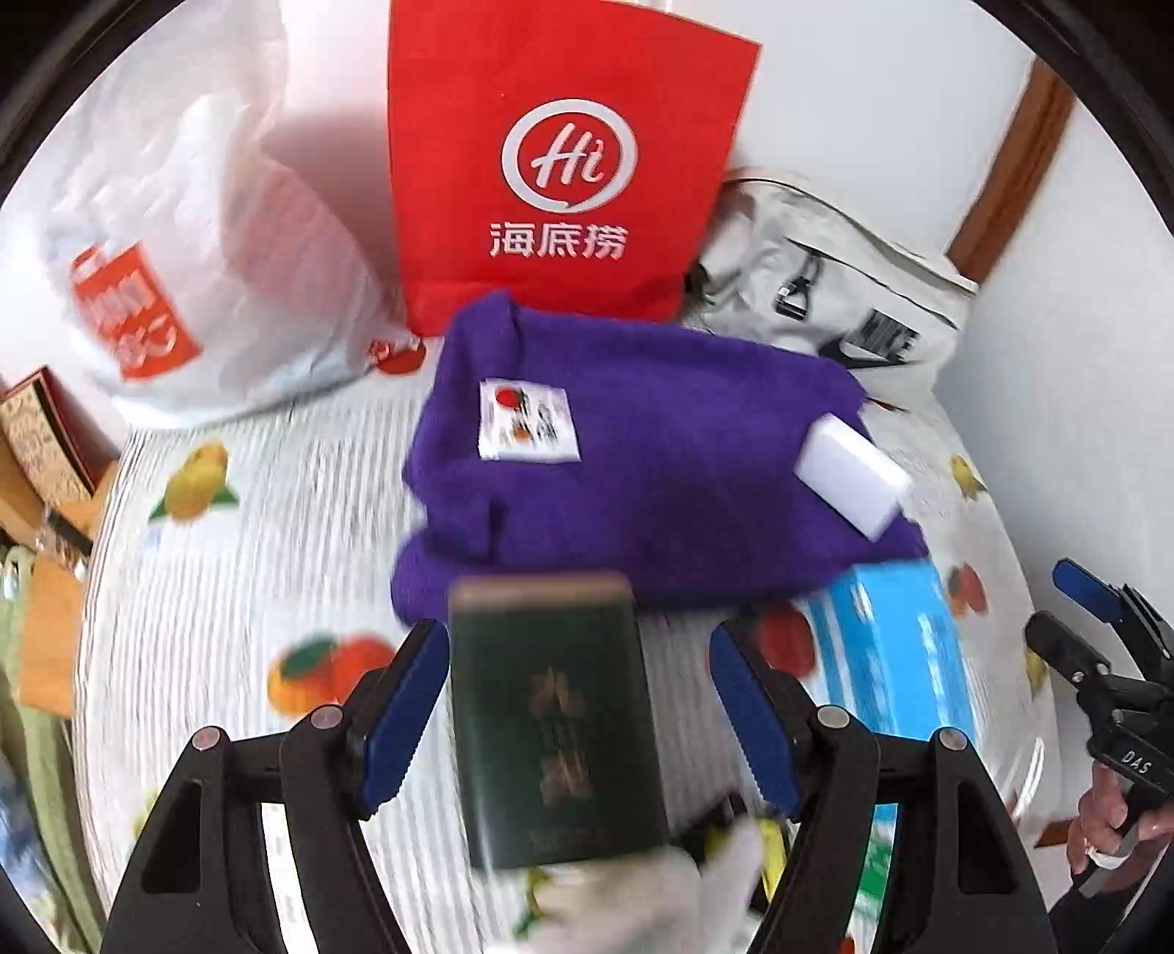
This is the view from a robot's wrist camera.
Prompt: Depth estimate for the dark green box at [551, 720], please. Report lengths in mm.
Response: That's 155 mm.

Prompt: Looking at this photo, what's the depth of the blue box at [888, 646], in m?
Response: Around 0.199 m.

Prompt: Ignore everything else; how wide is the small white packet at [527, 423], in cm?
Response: About 6.2 cm, judging by the image.

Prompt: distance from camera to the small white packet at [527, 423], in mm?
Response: 285 mm or so.

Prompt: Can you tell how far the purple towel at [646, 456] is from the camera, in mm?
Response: It's about 298 mm away.

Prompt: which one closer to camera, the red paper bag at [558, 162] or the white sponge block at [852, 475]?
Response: The red paper bag.

